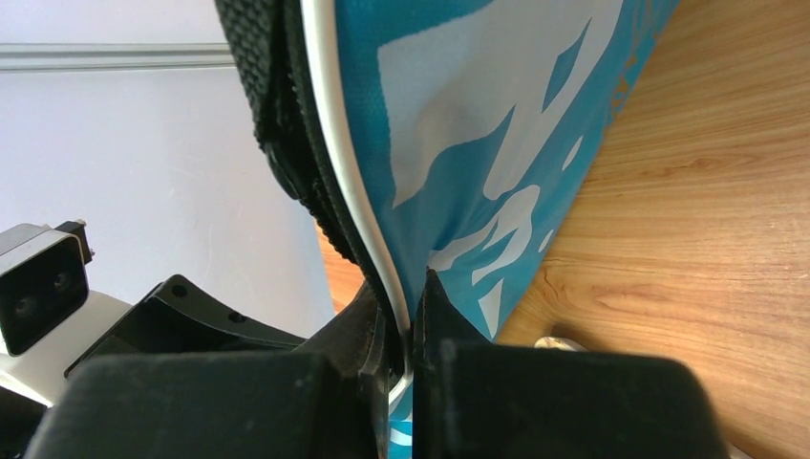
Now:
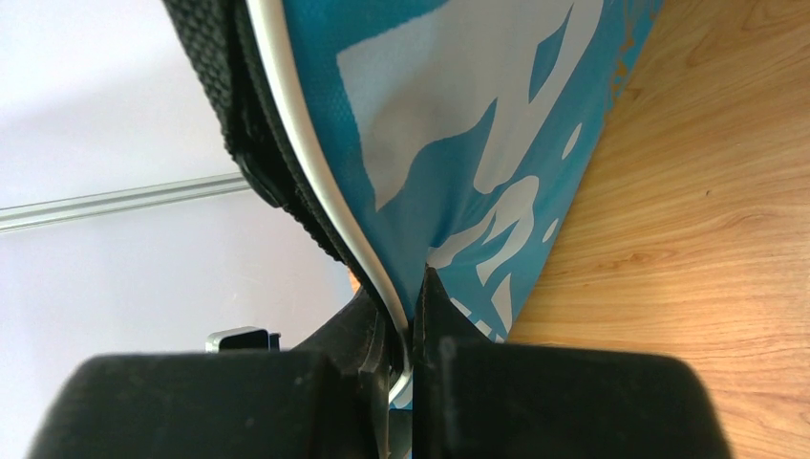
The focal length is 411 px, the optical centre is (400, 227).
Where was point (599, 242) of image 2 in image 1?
[652, 152]
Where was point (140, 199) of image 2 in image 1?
[49, 59]
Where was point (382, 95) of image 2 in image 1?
moved
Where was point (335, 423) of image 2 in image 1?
on the gripper
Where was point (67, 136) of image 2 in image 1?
out of view
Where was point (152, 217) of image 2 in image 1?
[66, 85]
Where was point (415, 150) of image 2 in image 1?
moved
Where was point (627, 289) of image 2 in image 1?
[675, 208]
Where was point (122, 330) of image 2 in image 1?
[30, 218]
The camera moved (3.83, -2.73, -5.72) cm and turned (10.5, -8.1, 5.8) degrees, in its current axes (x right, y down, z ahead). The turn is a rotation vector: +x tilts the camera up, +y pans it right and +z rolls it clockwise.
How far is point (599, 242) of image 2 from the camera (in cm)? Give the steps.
Same point in image 1: (652, 152)
Lens distortion: small
Corrected for the turn = (652, 152) rotated by (-10.5, 8.1, -5.8) degrees = (727, 194)
Disparity in x = 727 − 599 = 128 px
Pixels from centre = 727 − 400 = 327 px
Depth = (focal length × move right − pixels from centre × move ahead) ÷ disparity = (411 × 3.83 − 327 × (-5.72)) ÷ 128 = (1574.13 − (-1870.44)) ÷ 128 = 3444.57 ÷ 128 = 26.9 cm
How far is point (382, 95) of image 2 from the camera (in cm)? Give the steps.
Same point in image 1: it moved, so can't triangulate
Depth by eye ≈ 7.2 cm
